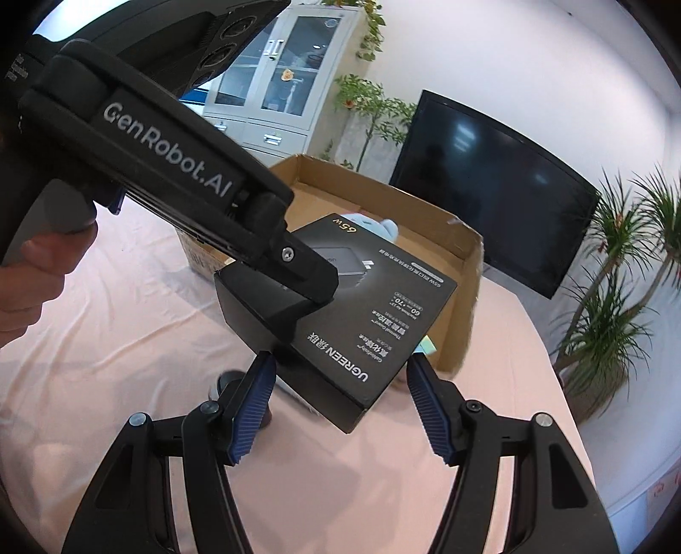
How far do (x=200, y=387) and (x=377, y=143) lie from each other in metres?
1.434

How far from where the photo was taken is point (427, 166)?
44.13 inches

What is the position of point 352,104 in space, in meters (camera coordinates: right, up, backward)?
(0.077, 0.934, -1.159)

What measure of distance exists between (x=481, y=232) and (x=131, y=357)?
54.10 inches

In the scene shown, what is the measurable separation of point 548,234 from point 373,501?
1.460 meters

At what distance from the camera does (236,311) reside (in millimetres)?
117

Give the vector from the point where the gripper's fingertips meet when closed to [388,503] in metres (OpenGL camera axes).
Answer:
(0.045, -0.169, -0.044)

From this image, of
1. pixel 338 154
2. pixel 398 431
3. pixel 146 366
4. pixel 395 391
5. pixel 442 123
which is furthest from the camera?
pixel 338 154

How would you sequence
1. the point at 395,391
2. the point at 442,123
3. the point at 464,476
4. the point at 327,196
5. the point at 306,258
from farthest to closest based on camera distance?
the point at 442,123 → the point at 327,196 → the point at 395,391 → the point at 306,258 → the point at 464,476

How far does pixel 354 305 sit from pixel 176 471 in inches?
7.96

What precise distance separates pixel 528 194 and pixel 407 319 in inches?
53.79

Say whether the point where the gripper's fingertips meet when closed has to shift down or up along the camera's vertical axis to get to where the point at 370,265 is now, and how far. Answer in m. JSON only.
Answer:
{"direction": "up", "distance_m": 0.045}

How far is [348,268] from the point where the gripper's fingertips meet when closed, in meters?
0.043

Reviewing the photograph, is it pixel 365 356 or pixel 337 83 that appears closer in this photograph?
pixel 365 356

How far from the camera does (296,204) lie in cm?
51.2

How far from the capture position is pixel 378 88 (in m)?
1.063

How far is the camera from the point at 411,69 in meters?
1.036

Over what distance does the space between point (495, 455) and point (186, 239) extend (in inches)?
14.75

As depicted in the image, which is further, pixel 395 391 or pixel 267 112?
pixel 267 112

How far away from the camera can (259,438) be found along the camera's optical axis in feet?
0.656

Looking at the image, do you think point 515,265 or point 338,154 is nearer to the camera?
point 515,265

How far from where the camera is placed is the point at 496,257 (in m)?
1.169

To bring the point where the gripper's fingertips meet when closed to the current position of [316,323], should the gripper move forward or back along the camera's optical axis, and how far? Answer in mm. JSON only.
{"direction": "back", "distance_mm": 26}

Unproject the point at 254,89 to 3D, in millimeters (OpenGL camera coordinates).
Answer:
(-446, 1022, -1068)

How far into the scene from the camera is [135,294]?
0.277 m

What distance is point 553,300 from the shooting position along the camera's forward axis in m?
1.275

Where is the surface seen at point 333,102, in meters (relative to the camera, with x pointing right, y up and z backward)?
(-0.023, 0.888, -1.088)
